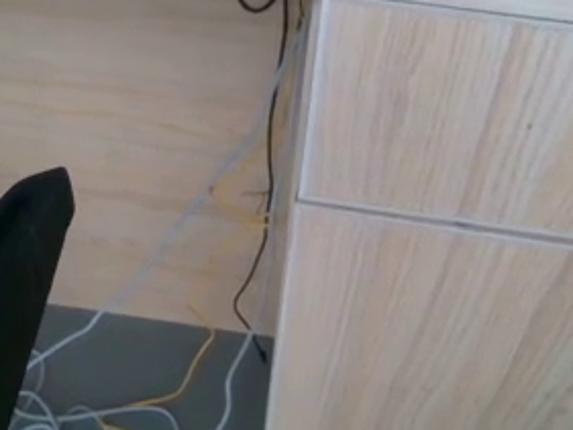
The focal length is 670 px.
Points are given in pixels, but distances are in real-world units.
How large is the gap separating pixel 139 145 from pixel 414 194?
27.31 inches

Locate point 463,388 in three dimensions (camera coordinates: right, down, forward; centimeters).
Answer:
(12.4, 12.2, 47.5)

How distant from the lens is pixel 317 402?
51.8cm

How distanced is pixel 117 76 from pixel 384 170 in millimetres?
643

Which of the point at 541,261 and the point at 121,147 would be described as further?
the point at 121,147

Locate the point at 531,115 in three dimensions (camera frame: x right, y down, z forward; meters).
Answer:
(0.115, -0.047, 0.318)

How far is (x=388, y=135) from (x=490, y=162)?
0.053 m

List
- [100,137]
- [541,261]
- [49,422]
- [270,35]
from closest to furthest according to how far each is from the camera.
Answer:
1. [541,261]
2. [270,35]
3. [100,137]
4. [49,422]

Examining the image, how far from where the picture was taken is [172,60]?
88.0 centimetres

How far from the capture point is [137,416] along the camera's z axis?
112.5cm

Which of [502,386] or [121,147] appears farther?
[121,147]

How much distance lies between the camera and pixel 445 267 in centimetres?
39.6

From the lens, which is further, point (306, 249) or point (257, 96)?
point (257, 96)

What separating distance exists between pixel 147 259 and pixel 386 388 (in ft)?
2.414

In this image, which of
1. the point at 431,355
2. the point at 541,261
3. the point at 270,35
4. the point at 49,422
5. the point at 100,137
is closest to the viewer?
the point at 541,261

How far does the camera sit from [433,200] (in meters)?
0.362

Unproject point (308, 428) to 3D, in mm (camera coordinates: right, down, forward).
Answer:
(18, 174, 550)

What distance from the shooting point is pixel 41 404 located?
3.732 ft

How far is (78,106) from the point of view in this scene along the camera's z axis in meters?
0.953

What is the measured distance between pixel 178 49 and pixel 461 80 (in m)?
0.617

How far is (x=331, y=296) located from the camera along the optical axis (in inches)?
16.91

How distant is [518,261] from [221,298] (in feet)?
2.831

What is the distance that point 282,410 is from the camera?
53.5cm
